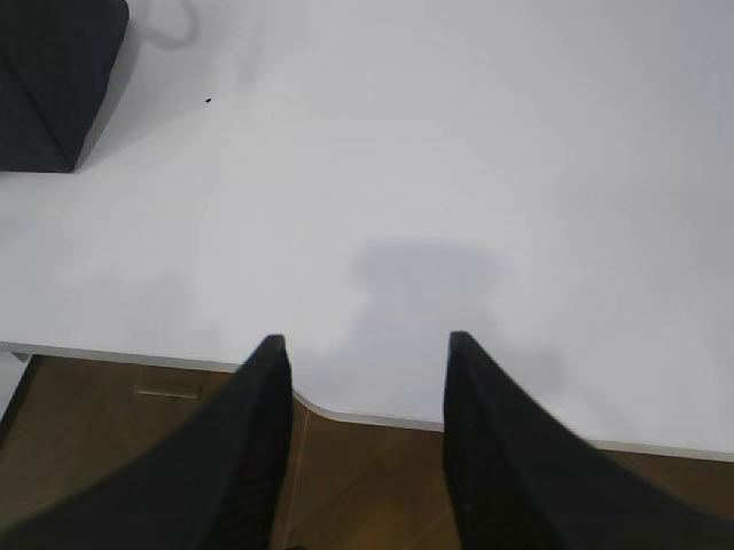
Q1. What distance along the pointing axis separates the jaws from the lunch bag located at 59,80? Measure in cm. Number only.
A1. 35.3

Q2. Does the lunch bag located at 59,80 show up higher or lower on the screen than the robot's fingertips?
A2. higher

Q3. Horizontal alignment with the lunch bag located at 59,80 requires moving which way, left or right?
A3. left

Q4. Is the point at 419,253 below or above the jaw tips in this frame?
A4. above

